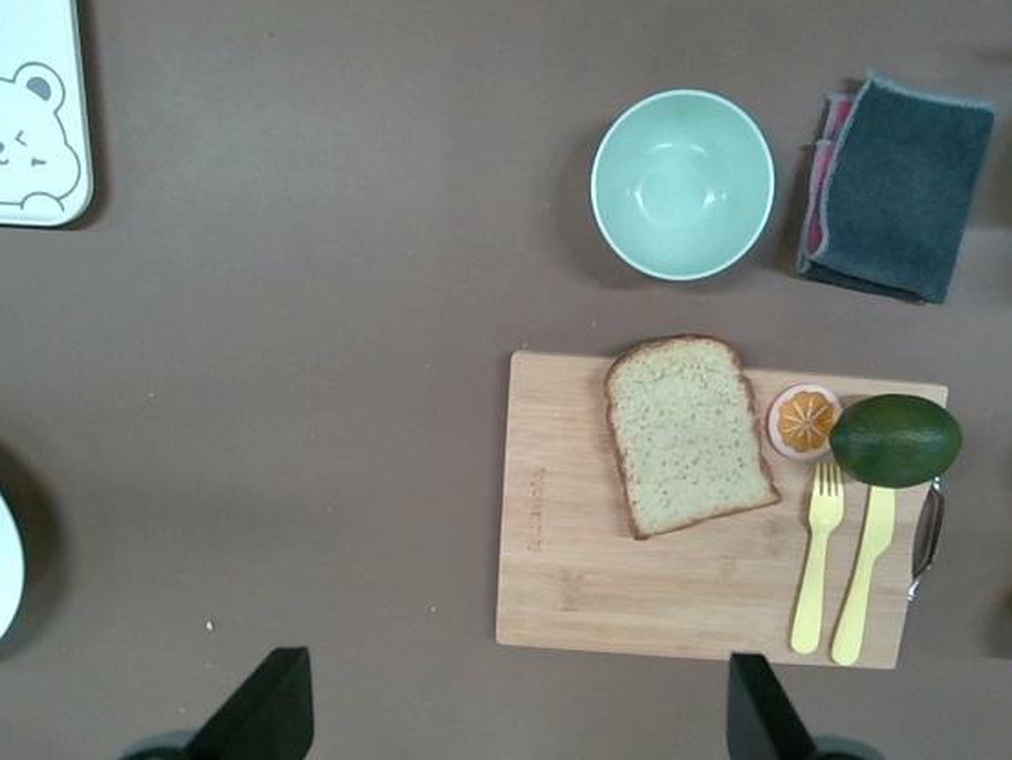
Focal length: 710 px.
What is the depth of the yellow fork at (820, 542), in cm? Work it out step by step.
True size ≈ 15.7 cm
Edges: (804, 652), (832, 463)
Size in pixels = sqrt((832 - 804)^2 + (652 - 463)^2) = 191 px
Distance = focal length * true size / size in pixels = 710 * 15.7 / 191 = 58.4 cm
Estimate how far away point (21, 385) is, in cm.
54.7
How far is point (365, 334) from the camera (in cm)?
53.8
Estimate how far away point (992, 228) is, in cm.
52.0
